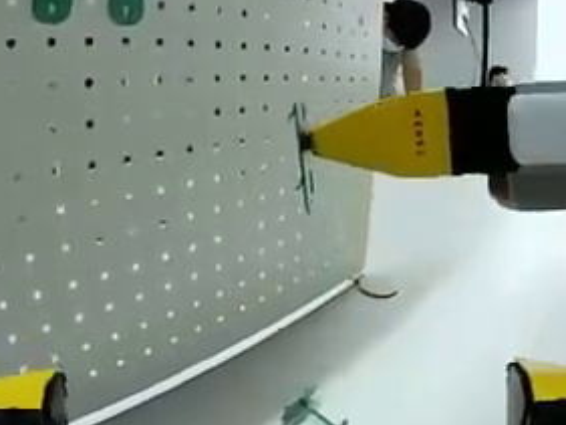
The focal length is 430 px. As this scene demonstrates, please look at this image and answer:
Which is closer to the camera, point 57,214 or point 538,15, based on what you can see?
point 57,214

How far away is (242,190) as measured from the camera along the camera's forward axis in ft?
1.172

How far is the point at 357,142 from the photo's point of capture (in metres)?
0.135

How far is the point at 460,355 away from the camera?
39.3 centimetres

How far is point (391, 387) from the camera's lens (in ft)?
1.168

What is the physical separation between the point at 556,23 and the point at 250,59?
219.96 inches

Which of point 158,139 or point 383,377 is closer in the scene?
point 158,139

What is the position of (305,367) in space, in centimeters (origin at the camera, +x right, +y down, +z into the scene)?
(2.1, 14.8, 38.8)

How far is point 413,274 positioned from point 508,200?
1.509ft

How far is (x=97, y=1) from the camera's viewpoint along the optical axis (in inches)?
8.64

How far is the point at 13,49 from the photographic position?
0.627 ft

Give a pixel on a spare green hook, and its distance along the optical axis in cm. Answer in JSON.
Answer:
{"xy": [315, 411], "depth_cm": 32.4}

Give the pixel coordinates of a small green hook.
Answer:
(305, 168)

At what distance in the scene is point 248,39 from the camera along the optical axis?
0.319 meters

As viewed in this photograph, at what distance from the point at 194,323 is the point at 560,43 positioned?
5.590 metres

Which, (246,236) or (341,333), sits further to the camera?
(341,333)

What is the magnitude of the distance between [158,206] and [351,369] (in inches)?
9.19

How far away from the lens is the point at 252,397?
34.5 cm

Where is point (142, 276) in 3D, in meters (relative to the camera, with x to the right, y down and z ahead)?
(-0.104, 0.049, 0.301)
